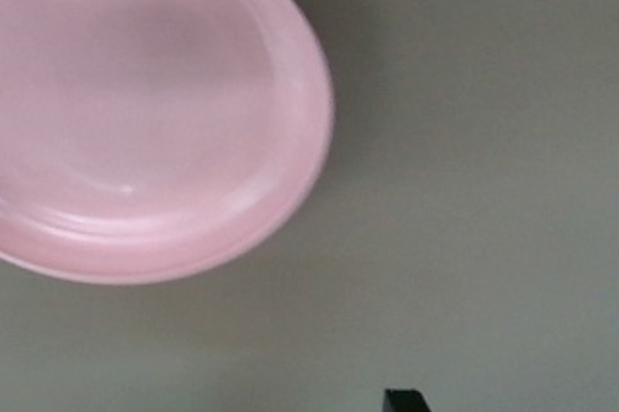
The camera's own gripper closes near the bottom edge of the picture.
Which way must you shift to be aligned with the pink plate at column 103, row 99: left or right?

Left

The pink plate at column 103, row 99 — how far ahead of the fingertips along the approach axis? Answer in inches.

7.5 in

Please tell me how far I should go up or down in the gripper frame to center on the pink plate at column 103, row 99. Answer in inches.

2.2 in up

